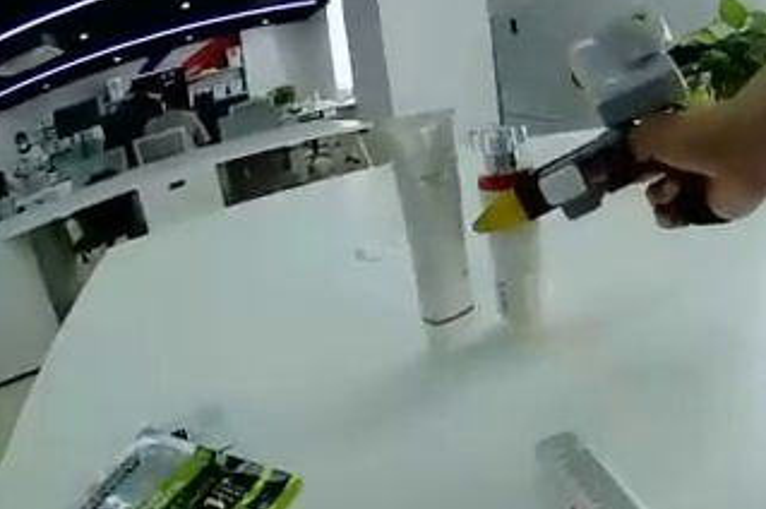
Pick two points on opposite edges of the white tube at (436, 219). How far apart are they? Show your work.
Real span ~ 15.3 cm
Opposite edges: (412, 117), (460, 317)
Span in pixels = sqrt((460 - 412)**2 + (317 - 117)**2) = 206 px
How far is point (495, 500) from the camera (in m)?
0.264
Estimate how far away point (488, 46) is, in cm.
274.3
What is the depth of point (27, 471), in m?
0.305
